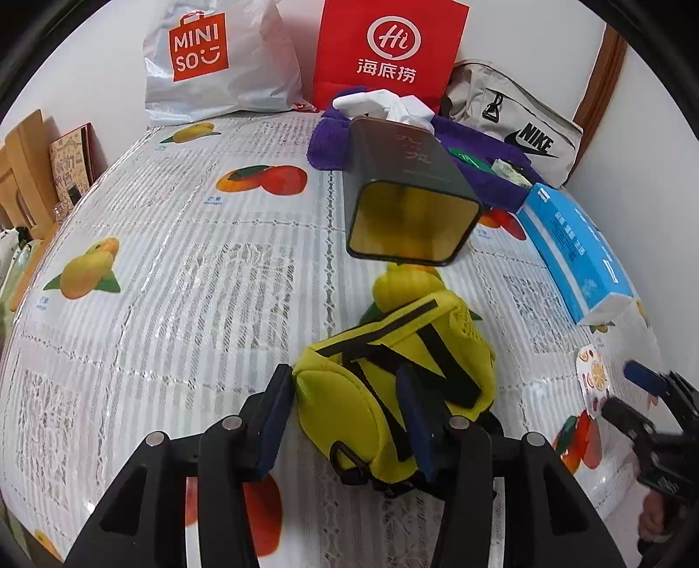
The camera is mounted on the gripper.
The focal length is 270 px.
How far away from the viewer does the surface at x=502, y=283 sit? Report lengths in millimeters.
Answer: 193 millimeters
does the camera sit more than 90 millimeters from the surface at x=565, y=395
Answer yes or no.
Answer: yes
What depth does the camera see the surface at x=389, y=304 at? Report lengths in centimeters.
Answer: 16.1 centimeters
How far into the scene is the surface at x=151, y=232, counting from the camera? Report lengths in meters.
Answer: 0.162 meters
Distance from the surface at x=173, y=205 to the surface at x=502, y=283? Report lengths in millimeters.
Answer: 281 millimeters
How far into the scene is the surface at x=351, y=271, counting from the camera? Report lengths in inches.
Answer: 6.8 inches
